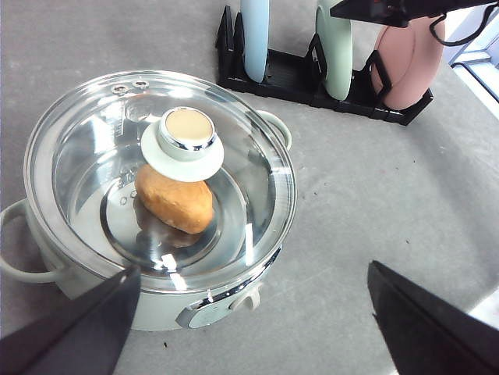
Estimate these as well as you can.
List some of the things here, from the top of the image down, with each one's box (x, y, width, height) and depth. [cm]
black dish rack: [216, 5, 217, 121]; 69.3 cm
glass lid: [24, 70, 272, 223]; 36.1 cm
orange-brown bread roll: [135, 164, 78, 70]; 36.1 cm

